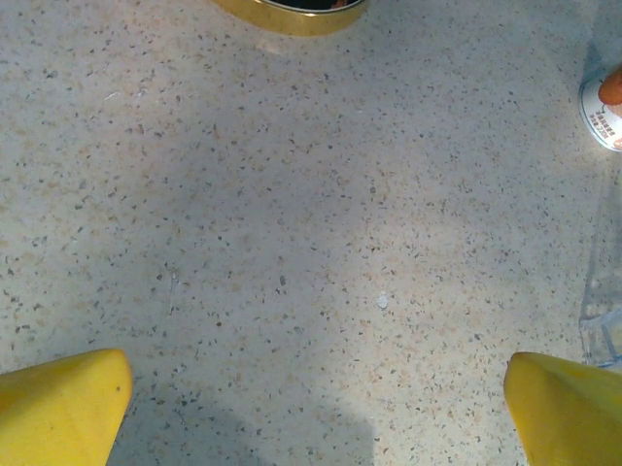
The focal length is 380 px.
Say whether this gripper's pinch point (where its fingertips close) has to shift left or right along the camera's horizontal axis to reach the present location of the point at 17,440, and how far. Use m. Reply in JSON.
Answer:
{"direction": "left", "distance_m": 0.049}

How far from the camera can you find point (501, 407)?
0.785ft

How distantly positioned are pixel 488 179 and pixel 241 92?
0.19 m

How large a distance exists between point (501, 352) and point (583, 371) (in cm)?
19.4

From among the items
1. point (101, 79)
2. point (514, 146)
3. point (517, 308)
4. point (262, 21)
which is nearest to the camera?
point (101, 79)

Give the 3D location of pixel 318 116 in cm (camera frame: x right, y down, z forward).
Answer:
(0.5, -7.5, 24.5)

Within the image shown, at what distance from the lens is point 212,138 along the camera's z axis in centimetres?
21.8

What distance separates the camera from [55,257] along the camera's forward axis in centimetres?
17.8

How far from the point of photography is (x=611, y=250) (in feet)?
1.03

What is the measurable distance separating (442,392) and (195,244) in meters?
0.17

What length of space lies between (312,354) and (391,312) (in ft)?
0.18

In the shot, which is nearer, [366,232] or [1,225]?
[1,225]

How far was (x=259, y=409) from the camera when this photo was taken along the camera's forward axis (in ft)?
0.63

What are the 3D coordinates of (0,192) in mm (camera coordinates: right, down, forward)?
(-146, -19, 176)

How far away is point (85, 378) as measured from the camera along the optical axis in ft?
0.25

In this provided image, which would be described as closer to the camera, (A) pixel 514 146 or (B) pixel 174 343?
(B) pixel 174 343

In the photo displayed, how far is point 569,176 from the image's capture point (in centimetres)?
31.7

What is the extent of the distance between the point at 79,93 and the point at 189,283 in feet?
0.38

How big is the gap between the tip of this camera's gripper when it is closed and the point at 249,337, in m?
0.11

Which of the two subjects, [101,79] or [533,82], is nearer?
[101,79]

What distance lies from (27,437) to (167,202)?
0.15 metres

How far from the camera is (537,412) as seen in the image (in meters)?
0.08

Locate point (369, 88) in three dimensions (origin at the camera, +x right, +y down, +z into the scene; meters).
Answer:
(0.041, -0.101, 0.265)

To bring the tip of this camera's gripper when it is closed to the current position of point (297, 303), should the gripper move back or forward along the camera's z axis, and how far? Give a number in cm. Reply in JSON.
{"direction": "forward", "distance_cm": 11.9}

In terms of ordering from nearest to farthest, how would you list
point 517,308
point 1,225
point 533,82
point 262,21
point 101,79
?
1. point 1,225
2. point 101,79
3. point 262,21
4. point 517,308
5. point 533,82

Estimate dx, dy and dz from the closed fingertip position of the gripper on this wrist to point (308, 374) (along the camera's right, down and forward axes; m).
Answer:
(-0.003, 0.043, 0.112)

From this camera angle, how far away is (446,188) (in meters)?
0.27
